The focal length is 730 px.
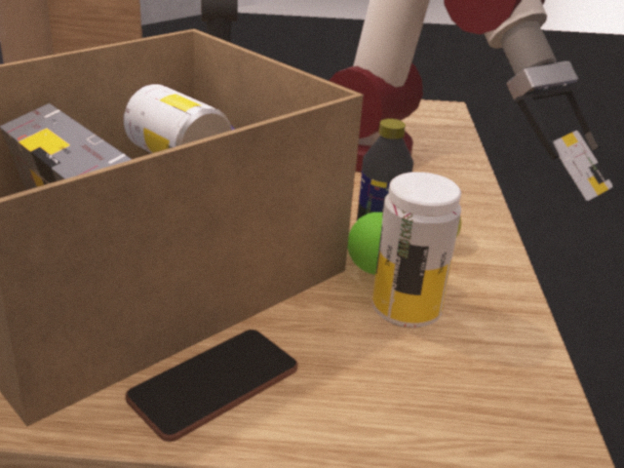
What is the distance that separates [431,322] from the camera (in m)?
0.786

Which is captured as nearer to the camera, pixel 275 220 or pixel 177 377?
pixel 177 377

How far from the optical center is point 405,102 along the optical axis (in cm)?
109.1

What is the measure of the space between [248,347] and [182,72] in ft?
1.341

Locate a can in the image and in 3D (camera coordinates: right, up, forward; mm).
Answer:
[170,119], at (-147, 119, 753)

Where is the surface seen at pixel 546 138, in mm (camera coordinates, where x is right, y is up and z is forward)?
(295, 120, 937)

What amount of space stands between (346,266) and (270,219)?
0.173m

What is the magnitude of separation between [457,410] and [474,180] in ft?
1.645

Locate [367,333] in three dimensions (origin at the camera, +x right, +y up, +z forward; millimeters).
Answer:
(58, -105, 775)

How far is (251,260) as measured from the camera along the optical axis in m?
0.748

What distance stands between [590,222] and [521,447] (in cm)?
233.0

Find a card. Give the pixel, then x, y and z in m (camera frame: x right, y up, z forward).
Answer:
(582, 165), at (0.345, 0.088, 0.951)

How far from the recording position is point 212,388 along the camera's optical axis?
2.218ft

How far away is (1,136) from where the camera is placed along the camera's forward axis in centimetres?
81.4

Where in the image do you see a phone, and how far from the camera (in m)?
(210, 384), 0.680 m

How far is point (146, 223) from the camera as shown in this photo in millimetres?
631

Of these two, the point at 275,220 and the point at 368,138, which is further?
the point at 368,138

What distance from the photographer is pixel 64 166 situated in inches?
27.94

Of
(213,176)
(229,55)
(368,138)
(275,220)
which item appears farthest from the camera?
(368,138)

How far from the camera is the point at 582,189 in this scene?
936 mm

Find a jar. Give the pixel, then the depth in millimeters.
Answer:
(415,249), 732 millimeters
